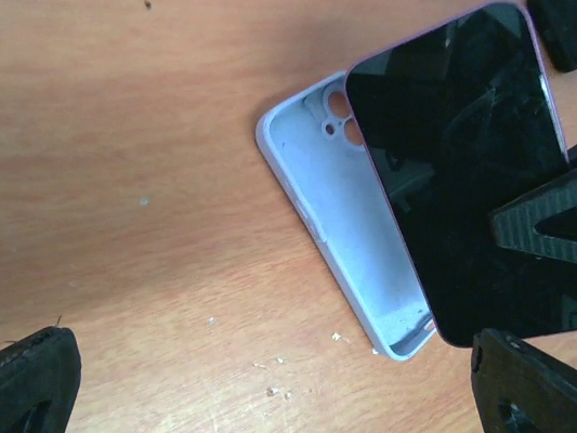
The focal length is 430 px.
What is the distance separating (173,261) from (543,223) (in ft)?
0.502

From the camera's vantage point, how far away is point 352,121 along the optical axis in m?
0.240

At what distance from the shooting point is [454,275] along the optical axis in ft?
0.639

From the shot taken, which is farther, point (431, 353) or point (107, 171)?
point (431, 353)

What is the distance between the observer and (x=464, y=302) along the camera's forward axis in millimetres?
198

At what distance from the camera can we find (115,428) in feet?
0.545

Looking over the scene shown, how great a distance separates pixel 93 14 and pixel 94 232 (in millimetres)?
95

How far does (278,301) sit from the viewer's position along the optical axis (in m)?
0.208

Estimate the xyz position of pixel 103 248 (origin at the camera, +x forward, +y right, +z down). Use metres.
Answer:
(0.170, -0.076, 0.013)

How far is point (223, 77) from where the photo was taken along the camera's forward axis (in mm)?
205

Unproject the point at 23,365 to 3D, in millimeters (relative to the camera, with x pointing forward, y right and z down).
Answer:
(74, -48, 27)

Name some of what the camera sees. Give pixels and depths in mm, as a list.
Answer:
- phone (470,185): 177 mm

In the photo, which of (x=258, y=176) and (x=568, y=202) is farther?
(x=258, y=176)

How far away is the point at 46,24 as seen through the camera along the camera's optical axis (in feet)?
0.549

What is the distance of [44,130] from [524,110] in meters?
0.187

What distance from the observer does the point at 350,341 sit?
0.226 m

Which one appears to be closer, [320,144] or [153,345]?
[153,345]

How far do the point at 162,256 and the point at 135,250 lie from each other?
1.2cm
